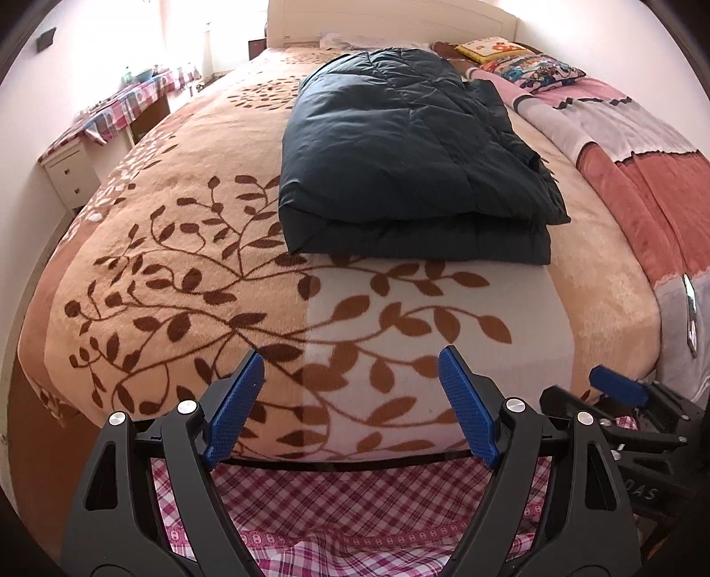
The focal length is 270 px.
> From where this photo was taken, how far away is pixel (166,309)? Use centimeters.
I'd estimate 19.1 centimeters.
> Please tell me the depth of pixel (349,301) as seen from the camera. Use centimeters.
It's roughly 20.8 centimeters from the lens.
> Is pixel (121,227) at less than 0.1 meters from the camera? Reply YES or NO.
NO
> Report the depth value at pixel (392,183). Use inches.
6.2 inches.
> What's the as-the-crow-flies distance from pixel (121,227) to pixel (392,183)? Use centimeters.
Approximately 32.6 centimeters.
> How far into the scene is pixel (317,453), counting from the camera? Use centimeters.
Roughly 17.0 centimeters.
